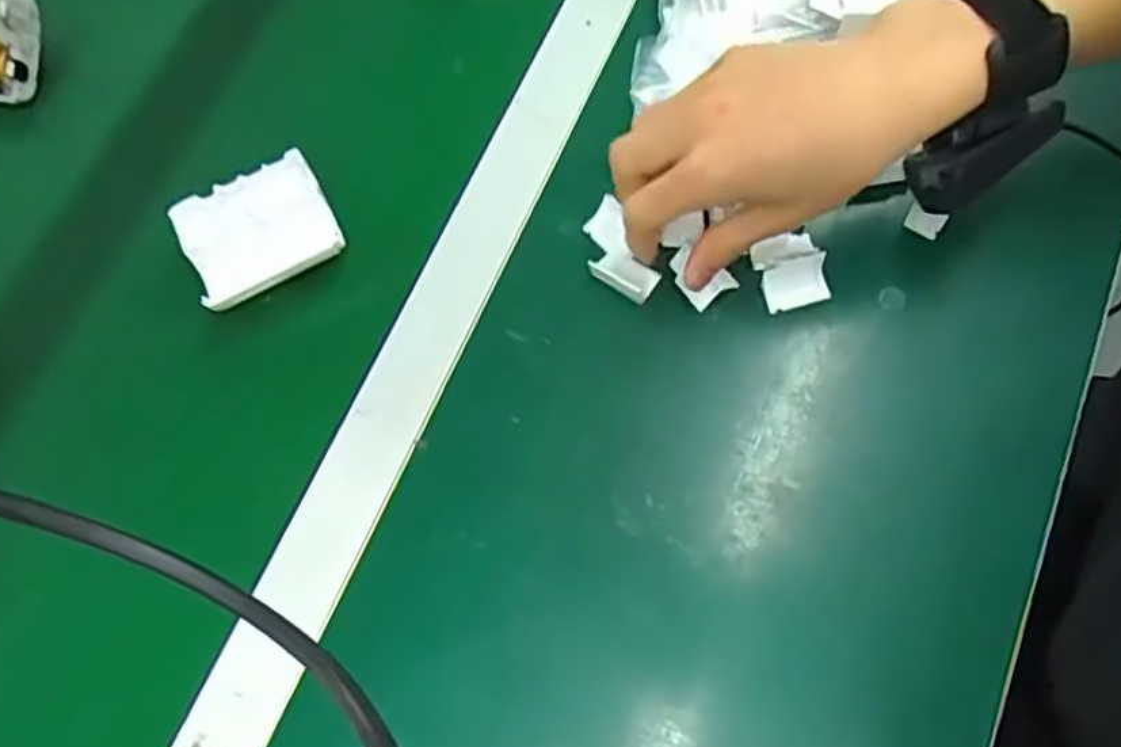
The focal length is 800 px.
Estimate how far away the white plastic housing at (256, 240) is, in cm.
43.8
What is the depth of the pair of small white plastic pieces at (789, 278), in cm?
41.8
